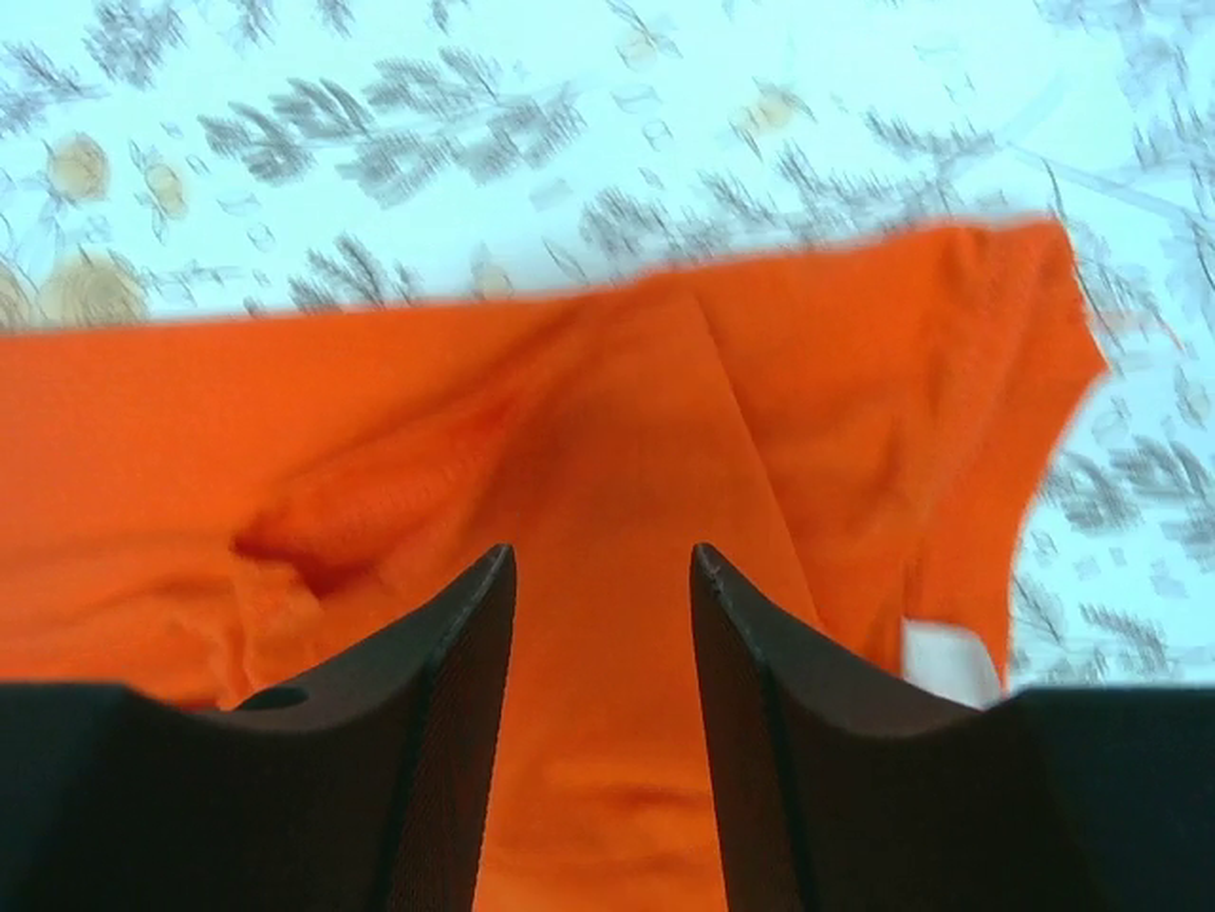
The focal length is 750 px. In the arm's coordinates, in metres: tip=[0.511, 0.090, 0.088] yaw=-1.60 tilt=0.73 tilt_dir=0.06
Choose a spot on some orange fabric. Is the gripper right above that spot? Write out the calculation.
Orange fabric: pixel (234, 494)
Where the gripper would land: (621, 502)
Gap right in the image ~ -0.116 m
Gap up in the image ~ 0.000 m
Image right, in the arm's axes = (cos(yaw), sin(yaw)) = (cos(-1.60), sin(-1.60)) = (-0.029, -1.000)
Image up, in the arm's axes = (-sin(yaw), cos(yaw)) = (1.000, -0.029)
Move = gap right * image right + gap up * image up = -0.116 * (-0.029, -1.000) + 0.000 * (1.000, -0.029) = (0.003, 0.116) m
New position = tip + move = (0.511, 0.090) + (0.003, 0.116) = (0.514, 0.206) m
Distance to move = sqrt(0.003**2 + 0.116**2) = 0.116 m
Lined up (within 0.02 m)? 0.116 >= 0.02, so no
